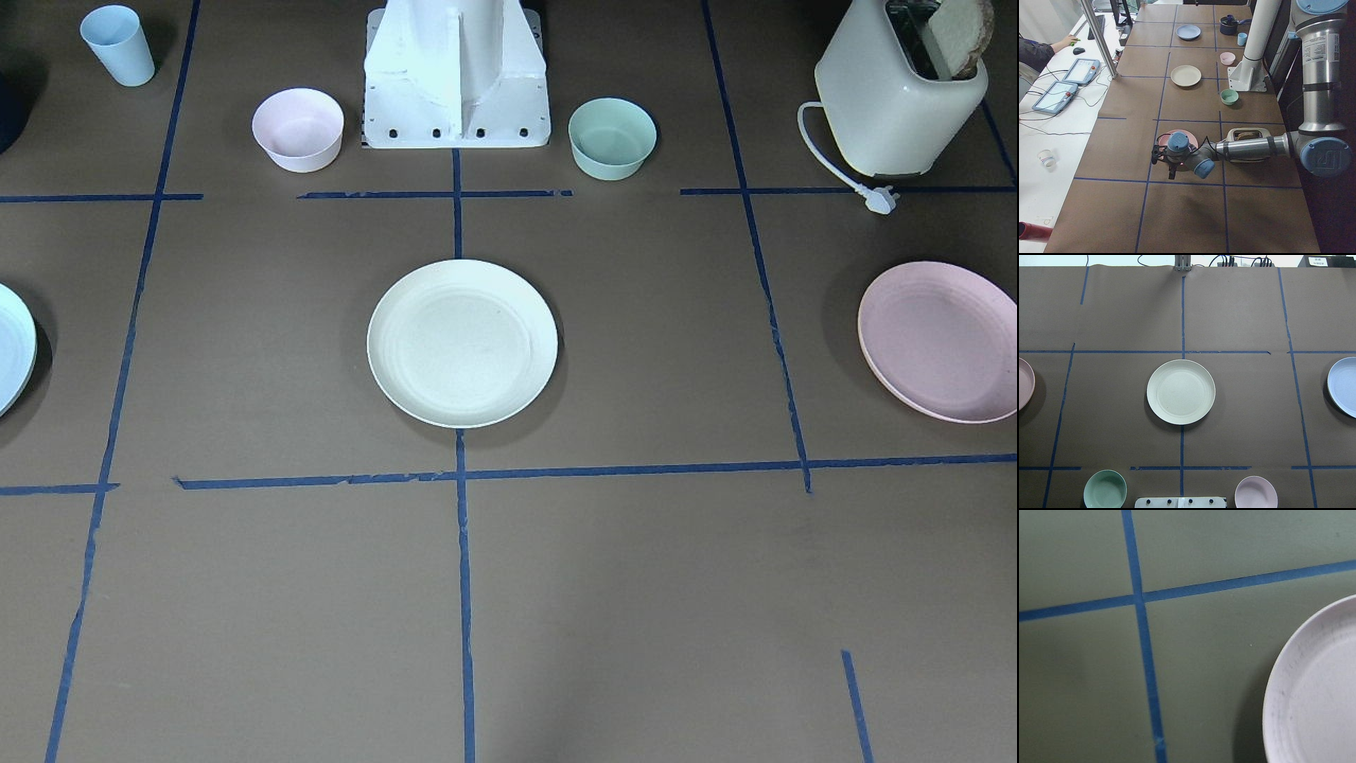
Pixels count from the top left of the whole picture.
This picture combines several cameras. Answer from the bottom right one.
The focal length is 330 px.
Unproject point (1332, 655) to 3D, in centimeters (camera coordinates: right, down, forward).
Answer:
(13.3, 1.7, 29.8)

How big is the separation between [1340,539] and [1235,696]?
0.593ft

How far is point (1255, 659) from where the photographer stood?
29.7 centimetres

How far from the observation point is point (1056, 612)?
292 millimetres

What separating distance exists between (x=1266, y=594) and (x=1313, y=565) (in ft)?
0.177

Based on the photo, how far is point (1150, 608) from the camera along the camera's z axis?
0.295 meters

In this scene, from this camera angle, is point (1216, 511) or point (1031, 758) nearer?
point (1031, 758)

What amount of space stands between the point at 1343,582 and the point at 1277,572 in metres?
0.063

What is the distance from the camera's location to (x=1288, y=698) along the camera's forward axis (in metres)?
0.294

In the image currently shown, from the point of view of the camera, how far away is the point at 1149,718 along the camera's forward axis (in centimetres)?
28.9

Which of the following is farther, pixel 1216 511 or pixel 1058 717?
pixel 1216 511

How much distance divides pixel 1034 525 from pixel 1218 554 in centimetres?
17.1

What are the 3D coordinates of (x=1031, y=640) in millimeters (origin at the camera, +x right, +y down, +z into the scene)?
(-137, 4, 289)

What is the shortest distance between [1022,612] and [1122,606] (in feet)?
0.289

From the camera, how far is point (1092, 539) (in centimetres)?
29.8

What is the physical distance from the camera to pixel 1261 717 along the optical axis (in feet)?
0.964

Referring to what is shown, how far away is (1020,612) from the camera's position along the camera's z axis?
11.42 inches

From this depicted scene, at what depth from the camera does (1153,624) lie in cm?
29.4

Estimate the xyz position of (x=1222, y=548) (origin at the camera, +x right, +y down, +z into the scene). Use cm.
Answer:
(3.3, -8.3, 30.3)

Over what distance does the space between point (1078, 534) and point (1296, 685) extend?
9.57 inches
